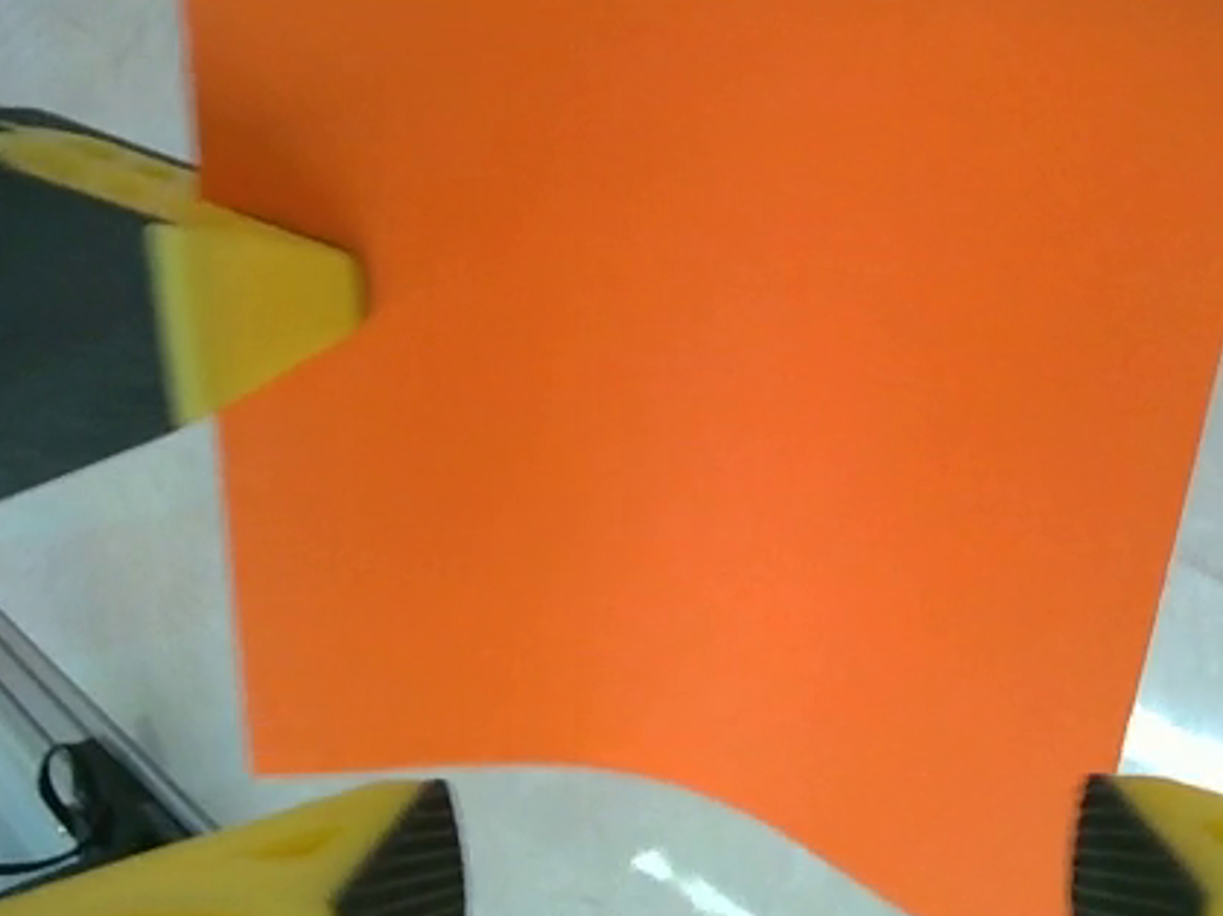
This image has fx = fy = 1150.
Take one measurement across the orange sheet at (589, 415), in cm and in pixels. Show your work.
Physical size ≈ 16.7 cm
Endpoints: (262, 391), (1191, 460)
Apparent size = sqrt((1191 - 262)^2 + (460 - 391)^2) = 932 px
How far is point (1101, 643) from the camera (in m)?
0.195
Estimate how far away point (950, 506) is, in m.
0.209
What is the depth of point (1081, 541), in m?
0.195
